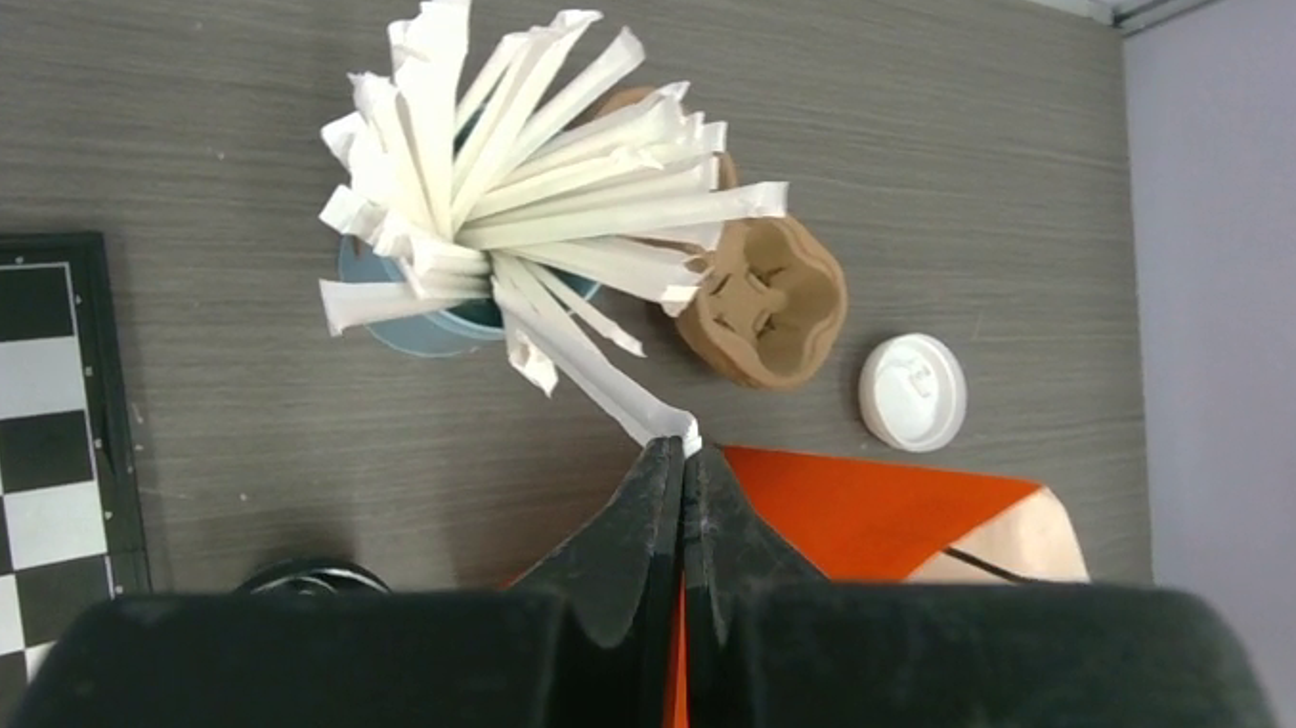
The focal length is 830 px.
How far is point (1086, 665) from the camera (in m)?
0.032
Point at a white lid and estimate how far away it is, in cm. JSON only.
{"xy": [910, 392], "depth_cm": 65.7}
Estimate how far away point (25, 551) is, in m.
0.383
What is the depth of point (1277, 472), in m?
0.767
